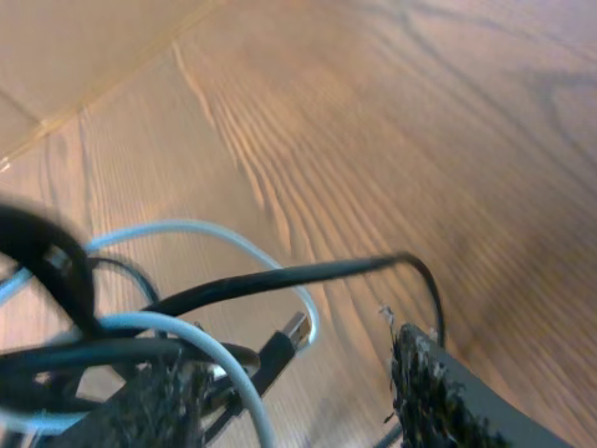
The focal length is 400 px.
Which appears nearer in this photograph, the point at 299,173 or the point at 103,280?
the point at 299,173

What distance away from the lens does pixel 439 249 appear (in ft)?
0.970

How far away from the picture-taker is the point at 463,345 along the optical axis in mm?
256

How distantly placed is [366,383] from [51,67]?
676mm

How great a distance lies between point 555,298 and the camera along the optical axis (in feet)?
0.819

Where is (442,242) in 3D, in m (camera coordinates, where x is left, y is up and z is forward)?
(-0.105, -0.013, 0.298)

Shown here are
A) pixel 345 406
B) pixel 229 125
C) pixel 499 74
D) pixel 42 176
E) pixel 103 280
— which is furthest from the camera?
pixel 42 176

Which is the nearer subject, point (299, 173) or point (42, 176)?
point (299, 173)

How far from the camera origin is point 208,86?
543 millimetres

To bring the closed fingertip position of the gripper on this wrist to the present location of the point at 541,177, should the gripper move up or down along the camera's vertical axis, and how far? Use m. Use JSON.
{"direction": "up", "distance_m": 0.068}

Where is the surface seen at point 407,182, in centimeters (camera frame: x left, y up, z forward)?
(-9.0, 3.5, 33.6)

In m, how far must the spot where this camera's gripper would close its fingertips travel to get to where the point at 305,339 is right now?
0.208

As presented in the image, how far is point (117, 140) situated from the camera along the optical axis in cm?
56.7

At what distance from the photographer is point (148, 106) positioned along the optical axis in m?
0.582

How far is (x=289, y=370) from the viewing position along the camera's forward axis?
29.3 centimetres

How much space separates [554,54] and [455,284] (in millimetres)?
226

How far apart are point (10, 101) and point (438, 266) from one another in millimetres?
705

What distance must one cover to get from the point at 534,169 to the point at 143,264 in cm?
36.0

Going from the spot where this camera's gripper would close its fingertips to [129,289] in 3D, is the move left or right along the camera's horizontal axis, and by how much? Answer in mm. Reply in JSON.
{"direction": "left", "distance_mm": 167}

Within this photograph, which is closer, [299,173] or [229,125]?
[299,173]

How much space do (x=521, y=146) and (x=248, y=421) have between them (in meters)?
0.289

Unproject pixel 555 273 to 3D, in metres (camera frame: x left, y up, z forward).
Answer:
(-0.162, -0.031, 0.257)

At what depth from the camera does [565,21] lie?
0.359m

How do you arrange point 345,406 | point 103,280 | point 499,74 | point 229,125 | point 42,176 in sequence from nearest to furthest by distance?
point 345,406 → point 499,74 → point 103,280 → point 229,125 → point 42,176

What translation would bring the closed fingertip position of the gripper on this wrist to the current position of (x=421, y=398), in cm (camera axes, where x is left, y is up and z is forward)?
(-2.2, 0.7, -3.2)

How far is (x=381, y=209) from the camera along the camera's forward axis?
1.091ft

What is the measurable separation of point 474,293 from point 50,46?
69.2 centimetres
